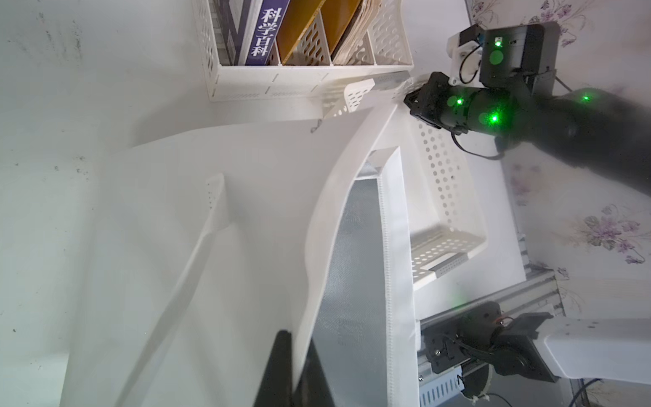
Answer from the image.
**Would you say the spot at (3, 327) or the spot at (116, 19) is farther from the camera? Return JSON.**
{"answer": "spot at (116, 19)"}

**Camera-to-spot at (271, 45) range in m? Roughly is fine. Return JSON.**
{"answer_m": 0.31}

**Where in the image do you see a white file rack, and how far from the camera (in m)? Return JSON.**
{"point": [393, 20], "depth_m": 0.48}

